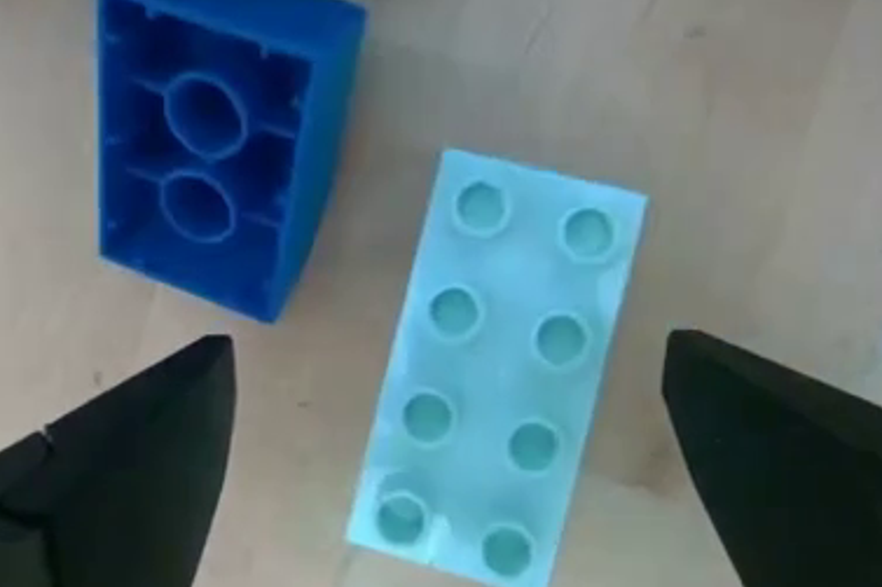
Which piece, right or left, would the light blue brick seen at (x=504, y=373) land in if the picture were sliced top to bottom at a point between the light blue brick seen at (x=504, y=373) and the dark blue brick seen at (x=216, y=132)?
Right
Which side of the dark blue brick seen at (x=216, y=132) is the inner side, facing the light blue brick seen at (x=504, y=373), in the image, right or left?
Right
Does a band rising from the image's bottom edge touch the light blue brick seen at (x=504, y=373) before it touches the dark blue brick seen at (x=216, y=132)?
Yes
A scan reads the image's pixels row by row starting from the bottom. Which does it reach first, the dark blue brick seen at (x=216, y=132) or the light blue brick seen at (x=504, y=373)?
The light blue brick
